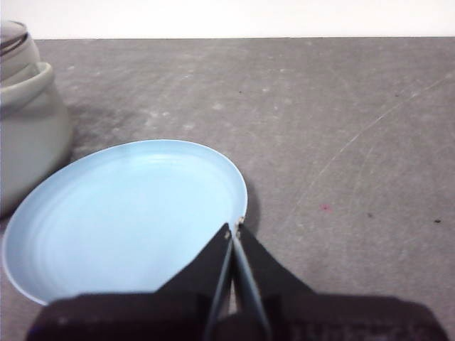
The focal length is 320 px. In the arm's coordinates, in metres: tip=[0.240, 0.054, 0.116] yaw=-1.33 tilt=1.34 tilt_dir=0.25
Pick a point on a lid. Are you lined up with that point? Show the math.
Lid: pixel (18, 33)
Going straight down, the gripper lands: below the image
Error right in the image ≈ -0.212 m
Error up in the image ≈ 0.240 m
Image right, in the arm's axes = (cos(yaw), sin(yaw)) = (cos(-1.33), sin(-1.33)) = (0.238, -0.971)
Image up, in the arm's axes = (-sin(yaw), cos(yaw)) = (0.971, 0.238)
Move = error right * image right + error up * image up = -0.212 * (0.238, -0.971) + 0.240 * (0.971, 0.238) = (0.183, 0.263) m
Goal = tip + move = (0.240, 0.054) + (0.183, 0.263) = (0.423, 0.317) m
Length of the move = sqrt(0.183^2 + 0.263^2) = 0.320 m
Lined up (within 0.02 m)? 0.320 >= 0.02, so no
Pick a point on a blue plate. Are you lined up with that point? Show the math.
Blue plate: pixel (116, 223)
Going straight down, the gripper lands: below the image
Error right in the image ≈ -0.111 m
Error up in the image ≈ 0.118 m
Image right, in the arm's axes = (cos(yaw), sin(yaw)) = (cos(-1.33), sin(-1.33)) = (0.238, -0.971)
Image up, in the arm's axes = (-sin(yaw), cos(yaw)) = (0.971, 0.238)
Move = error right * image right + error up * image up = -0.111 * (0.238, -0.971) + 0.118 * (0.971, 0.238) = (0.088, 0.136) m
Goal = tip + move = (0.240, 0.054) + (0.088, 0.136) = (0.328, 0.190) m
Length of the move = sqrt(0.088^2 + 0.136^2) = 0.162 m
Lined up (within 0.02 m)? 0.162 >= 0.02, so no
